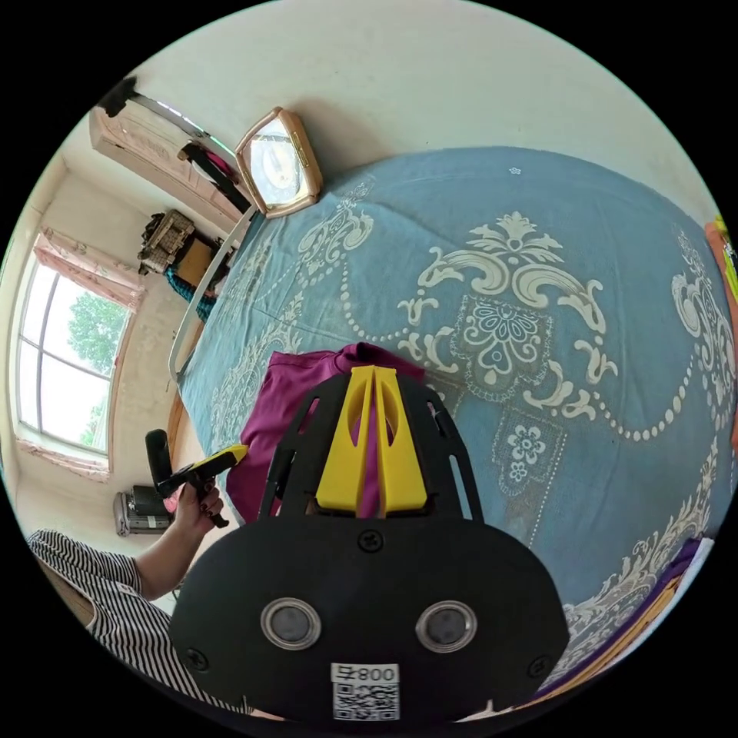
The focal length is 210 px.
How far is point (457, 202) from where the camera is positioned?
361 mm

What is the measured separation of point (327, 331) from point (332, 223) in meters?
0.407

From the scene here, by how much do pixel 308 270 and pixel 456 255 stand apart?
0.409 meters

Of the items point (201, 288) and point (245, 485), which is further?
point (201, 288)

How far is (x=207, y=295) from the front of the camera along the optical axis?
2.228 m

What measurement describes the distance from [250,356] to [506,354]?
64.5 cm

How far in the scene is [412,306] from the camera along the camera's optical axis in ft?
1.182

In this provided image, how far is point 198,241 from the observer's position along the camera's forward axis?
1.816 metres

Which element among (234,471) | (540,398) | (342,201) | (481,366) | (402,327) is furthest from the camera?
(342,201)

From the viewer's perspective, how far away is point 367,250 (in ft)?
1.500

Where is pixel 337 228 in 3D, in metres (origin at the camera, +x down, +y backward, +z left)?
(-0.434, -0.551, 0.103)

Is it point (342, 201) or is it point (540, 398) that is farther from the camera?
point (342, 201)

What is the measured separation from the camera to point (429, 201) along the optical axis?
400mm

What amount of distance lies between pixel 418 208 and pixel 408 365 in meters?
0.389

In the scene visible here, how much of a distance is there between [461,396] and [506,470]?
4.61 inches

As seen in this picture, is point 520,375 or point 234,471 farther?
point 234,471

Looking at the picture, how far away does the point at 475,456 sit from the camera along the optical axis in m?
0.248

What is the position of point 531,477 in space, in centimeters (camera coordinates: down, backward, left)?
(12.6, -20.5, -19.8)

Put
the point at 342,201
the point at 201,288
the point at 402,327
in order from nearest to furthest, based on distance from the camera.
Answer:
the point at 402,327 → the point at 342,201 → the point at 201,288

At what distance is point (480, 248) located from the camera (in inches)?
12.45

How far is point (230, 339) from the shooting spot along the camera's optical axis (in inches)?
28.04

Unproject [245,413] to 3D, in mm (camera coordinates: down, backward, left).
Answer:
(106, -531, 349)

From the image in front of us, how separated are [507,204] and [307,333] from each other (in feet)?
1.718
